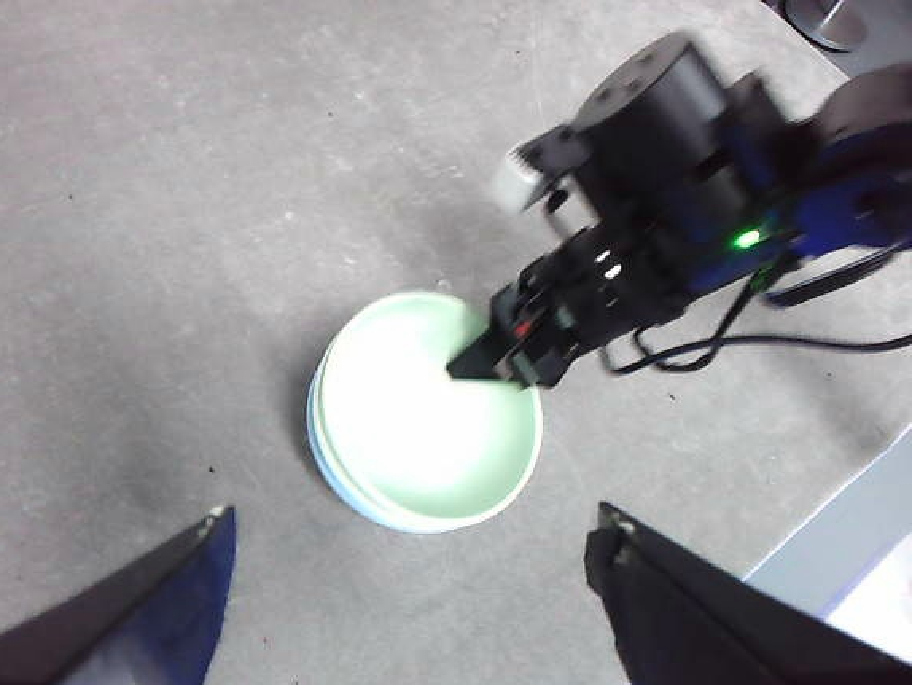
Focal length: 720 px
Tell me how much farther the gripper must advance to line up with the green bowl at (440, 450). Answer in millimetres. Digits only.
310

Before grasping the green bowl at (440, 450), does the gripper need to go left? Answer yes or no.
No

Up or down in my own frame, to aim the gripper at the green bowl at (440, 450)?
down

